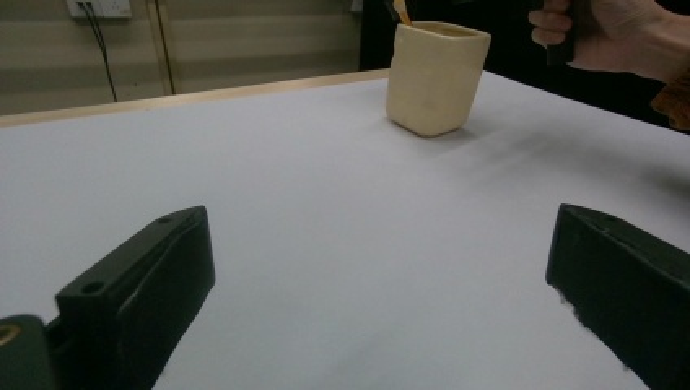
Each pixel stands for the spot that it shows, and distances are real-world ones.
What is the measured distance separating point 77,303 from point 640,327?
0.098 metres

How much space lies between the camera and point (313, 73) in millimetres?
1794

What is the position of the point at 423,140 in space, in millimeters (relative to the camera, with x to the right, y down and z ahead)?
(89, -62, 402)

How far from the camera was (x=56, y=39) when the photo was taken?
1.114 m

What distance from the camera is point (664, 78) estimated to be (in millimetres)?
346

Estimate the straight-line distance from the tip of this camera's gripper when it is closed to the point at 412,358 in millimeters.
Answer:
105

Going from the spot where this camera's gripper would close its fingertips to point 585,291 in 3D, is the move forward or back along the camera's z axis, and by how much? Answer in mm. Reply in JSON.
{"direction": "back", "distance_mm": 34}

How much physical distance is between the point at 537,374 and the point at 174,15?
1540 millimetres

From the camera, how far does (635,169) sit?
1.269 ft

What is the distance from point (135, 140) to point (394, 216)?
0.260m

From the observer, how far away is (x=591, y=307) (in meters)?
0.078

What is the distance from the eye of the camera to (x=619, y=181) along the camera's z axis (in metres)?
0.363

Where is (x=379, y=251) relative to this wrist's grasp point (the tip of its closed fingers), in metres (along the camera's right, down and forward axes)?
(0.014, 0.031, 0.131)

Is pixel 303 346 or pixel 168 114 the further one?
pixel 168 114

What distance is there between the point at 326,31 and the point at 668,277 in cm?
185.9

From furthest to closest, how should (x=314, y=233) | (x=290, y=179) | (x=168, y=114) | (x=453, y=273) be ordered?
(x=168, y=114) > (x=290, y=179) > (x=314, y=233) > (x=453, y=273)

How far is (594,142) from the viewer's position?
0.443m

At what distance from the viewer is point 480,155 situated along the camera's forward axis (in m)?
0.384

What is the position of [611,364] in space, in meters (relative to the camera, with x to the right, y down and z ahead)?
(0.142, 0.091, 0.188)

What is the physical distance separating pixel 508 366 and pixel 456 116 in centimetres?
29.0

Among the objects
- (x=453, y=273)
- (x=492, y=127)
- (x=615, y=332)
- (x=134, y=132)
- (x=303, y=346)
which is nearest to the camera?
(x=615, y=332)

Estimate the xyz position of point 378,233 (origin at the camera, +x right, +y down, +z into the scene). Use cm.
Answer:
(2.4, 2.8, 26.1)

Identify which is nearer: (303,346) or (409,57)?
(303,346)

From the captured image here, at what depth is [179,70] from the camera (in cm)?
140.8

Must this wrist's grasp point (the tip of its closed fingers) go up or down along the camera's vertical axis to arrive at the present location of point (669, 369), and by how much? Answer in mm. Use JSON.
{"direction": "down", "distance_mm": 24}

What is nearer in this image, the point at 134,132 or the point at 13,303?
the point at 13,303

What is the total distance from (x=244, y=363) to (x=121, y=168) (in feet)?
0.722
